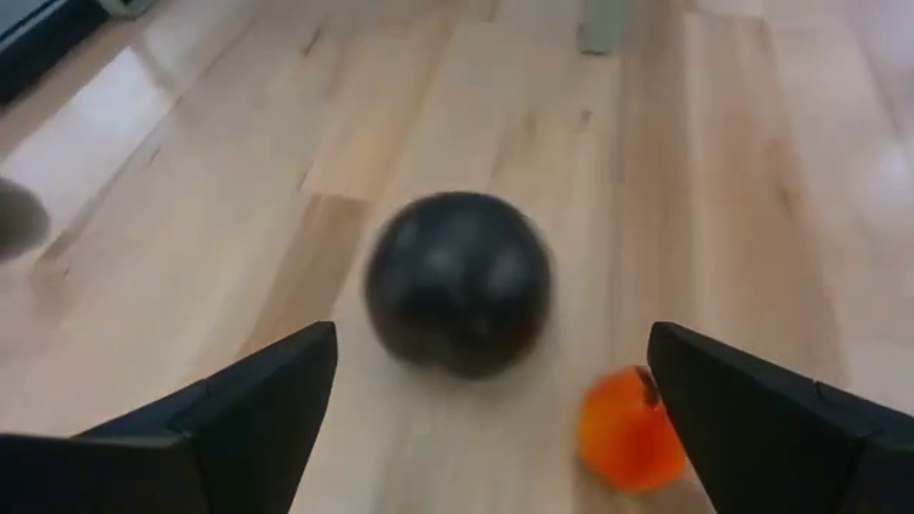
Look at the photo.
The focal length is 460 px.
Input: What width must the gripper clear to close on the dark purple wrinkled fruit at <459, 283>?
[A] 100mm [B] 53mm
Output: [B]
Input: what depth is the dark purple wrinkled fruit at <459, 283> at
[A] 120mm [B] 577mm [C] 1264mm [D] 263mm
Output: [A]
